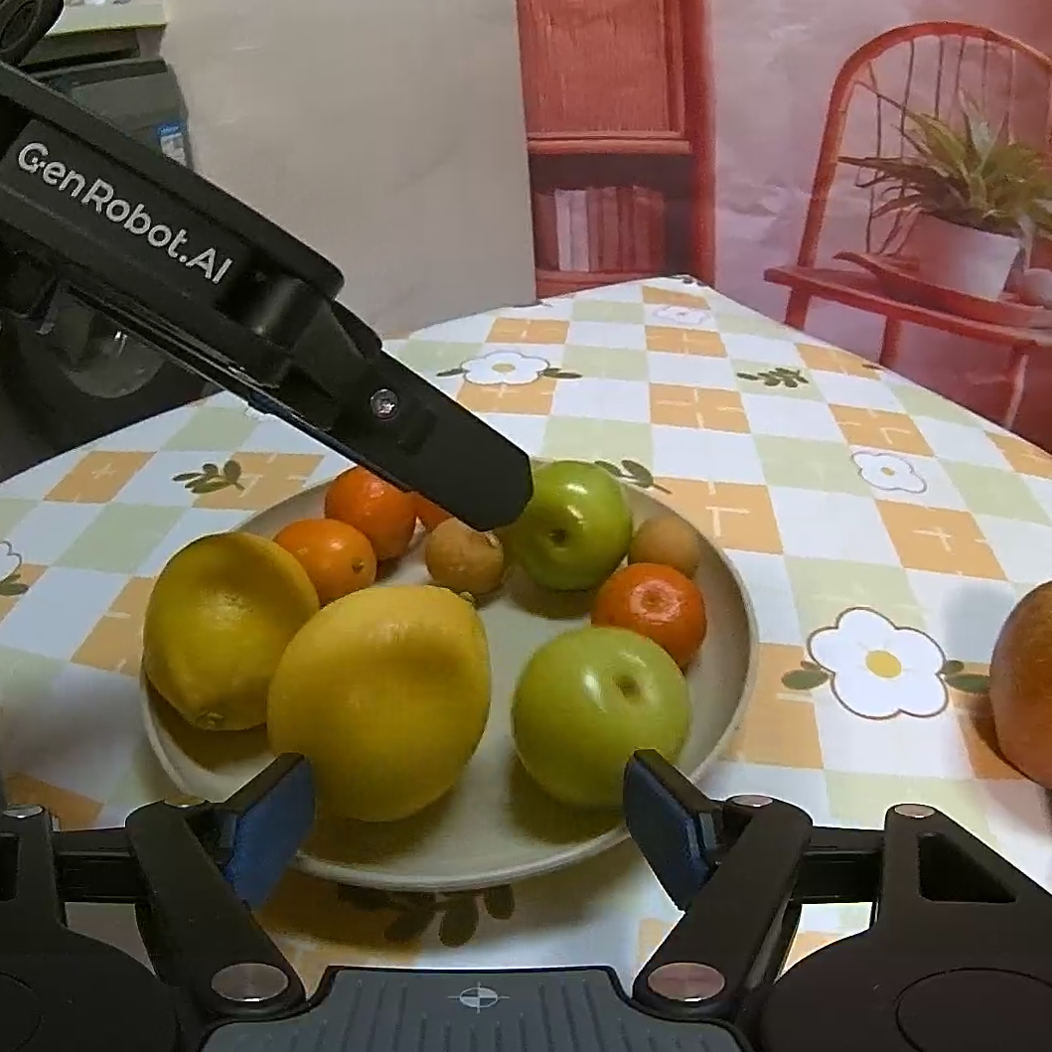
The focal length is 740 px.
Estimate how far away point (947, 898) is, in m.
0.07
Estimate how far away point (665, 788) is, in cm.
10.9
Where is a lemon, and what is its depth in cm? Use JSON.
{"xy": [225, 611], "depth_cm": 19.5}
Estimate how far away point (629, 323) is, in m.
0.51
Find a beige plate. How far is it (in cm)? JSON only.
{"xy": [495, 831], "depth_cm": 19.5}
